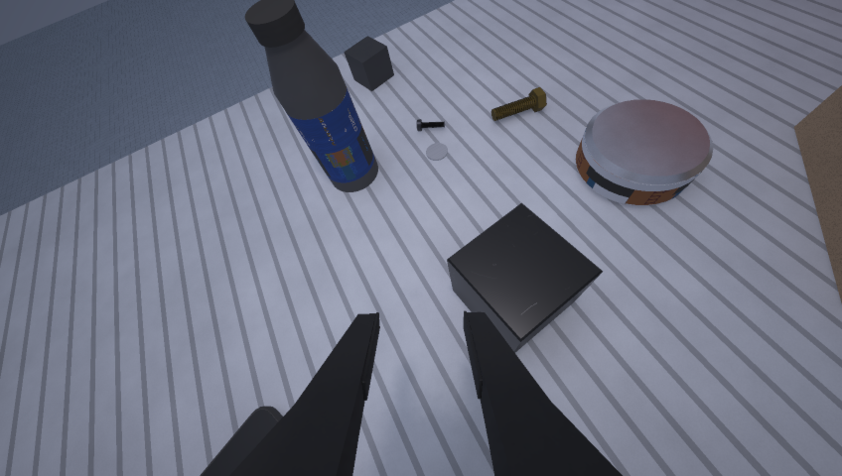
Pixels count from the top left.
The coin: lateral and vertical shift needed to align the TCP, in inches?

Right by 0.7 in and up by 1.1 in

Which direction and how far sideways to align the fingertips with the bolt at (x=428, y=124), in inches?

Right by 0.4 in

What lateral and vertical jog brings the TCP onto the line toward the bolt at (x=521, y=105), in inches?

Right by 3.8 in and up by 2.8 in

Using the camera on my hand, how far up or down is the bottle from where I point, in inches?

Up by 3.0 in

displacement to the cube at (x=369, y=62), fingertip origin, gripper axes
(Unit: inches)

Left by 2.1 in, up by 4.5 in and forward by 11.6 in

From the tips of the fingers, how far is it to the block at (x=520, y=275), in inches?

Approximately 3.4 in

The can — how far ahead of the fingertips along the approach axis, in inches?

Approximately 5.7 in

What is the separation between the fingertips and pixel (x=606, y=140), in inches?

Approximately 8.5 in

